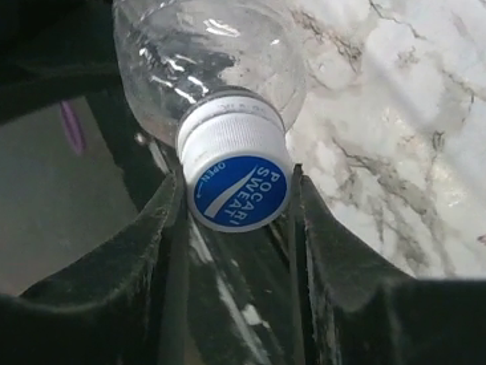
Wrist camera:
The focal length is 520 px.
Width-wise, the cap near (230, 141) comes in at 1 inch.
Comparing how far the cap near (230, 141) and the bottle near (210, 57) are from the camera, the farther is the bottle.
